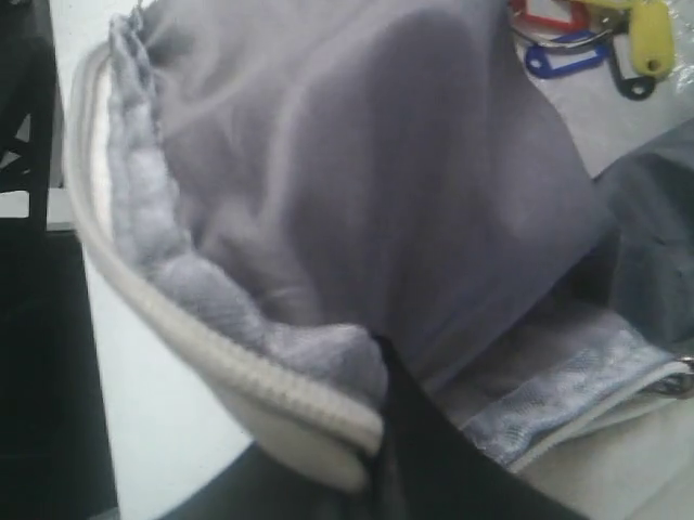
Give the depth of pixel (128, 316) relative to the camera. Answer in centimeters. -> around 37.1 centimeters
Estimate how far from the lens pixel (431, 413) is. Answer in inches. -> around 3.3 inches
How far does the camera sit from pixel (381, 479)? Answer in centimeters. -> around 6.8 centimeters
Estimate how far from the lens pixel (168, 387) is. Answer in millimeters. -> around 361 millimeters
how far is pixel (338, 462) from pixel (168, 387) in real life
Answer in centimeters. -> around 31.9 centimeters
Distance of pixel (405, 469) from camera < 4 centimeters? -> no
